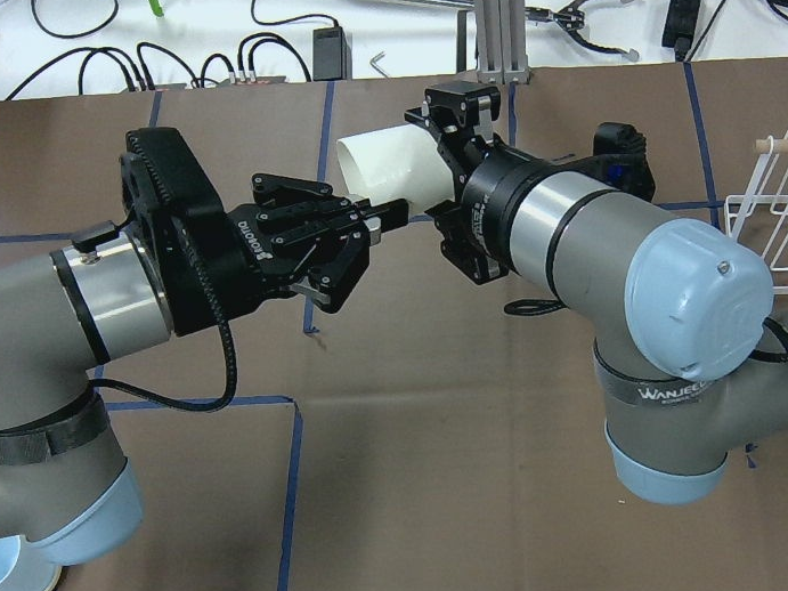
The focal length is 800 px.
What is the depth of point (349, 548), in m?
0.824
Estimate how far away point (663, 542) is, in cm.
80.3
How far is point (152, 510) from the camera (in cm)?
85.2
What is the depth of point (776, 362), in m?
0.483
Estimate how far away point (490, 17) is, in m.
0.977
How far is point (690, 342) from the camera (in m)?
0.399
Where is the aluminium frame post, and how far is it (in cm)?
(502, 61), 103.6 cm
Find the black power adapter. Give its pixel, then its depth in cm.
(332, 54), 119.8 cm
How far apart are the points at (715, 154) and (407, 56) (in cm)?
51.0
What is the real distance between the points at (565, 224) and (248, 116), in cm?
78.5
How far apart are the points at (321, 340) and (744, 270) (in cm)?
62.1
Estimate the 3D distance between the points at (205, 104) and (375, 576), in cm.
70.4
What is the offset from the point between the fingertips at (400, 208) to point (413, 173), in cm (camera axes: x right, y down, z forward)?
1.1, -2.3, -1.0
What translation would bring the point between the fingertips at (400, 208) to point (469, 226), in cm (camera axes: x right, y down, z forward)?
5.4, 2.8, -6.6
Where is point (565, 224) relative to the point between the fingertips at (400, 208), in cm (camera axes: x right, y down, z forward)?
11.1, 4.3, -14.1
